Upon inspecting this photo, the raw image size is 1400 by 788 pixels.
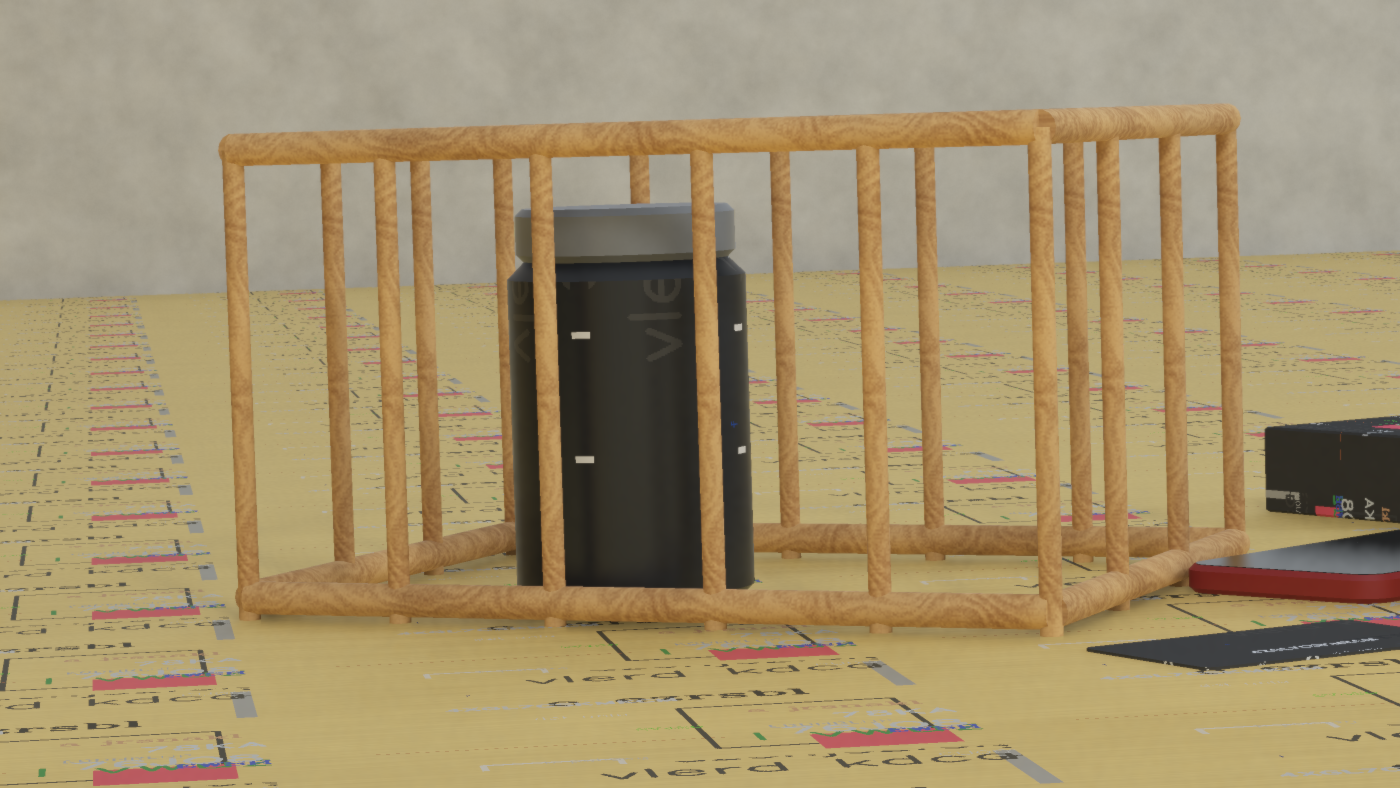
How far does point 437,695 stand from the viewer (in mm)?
1051

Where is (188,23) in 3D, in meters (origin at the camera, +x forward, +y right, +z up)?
(3.699, -0.441, 0.320)

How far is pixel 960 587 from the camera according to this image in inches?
49.34

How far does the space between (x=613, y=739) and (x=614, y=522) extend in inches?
9.15

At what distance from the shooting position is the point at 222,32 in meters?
3.704

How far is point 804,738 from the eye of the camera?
0.960 metres

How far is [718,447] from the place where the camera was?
116.5cm

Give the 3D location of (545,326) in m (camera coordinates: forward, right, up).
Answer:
(1.181, -0.043, 0.019)

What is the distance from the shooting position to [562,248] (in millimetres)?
1199

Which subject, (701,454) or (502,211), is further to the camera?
(502,211)

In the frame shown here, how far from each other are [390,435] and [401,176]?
2545mm

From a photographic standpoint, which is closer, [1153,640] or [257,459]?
[1153,640]

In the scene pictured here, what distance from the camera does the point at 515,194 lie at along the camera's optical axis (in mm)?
3748

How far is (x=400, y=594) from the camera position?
3.945ft

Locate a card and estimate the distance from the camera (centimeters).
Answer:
[1262,645], 109.2 centimeters

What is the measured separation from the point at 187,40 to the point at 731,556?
2.554m

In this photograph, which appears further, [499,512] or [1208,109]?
[499,512]

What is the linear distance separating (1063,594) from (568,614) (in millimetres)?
141
